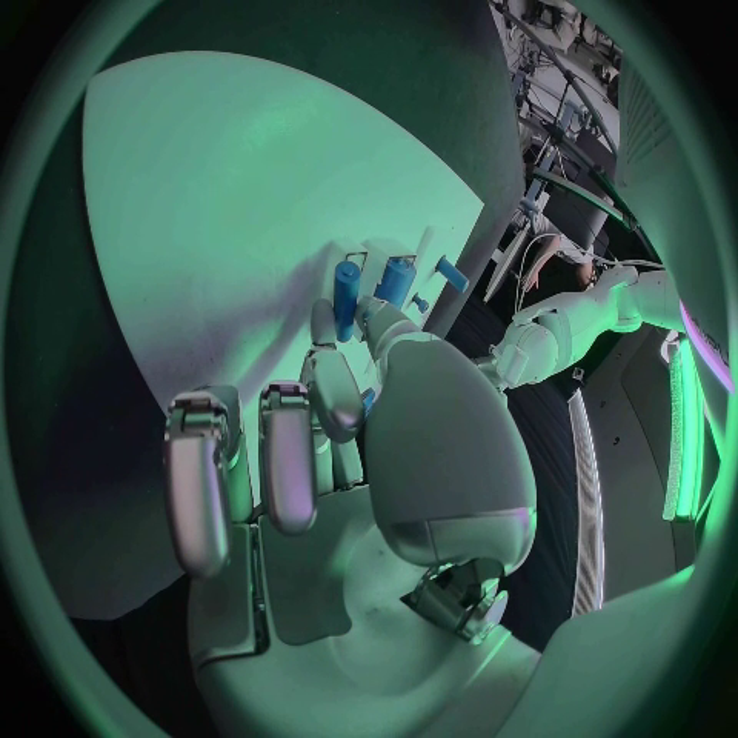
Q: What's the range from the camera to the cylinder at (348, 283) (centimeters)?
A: 10.9 centimeters, roughly.
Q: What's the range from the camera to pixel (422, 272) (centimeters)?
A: 21.7 centimeters, roughly.
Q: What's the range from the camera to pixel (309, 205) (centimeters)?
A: 9.0 centimeters, roughly.
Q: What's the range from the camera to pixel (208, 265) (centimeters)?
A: 7.0 centimeters, roughly.
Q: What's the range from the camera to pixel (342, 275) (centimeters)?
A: 10.9 centimeters, roughly.
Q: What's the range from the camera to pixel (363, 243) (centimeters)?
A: 13.4 centimeters, roughly.
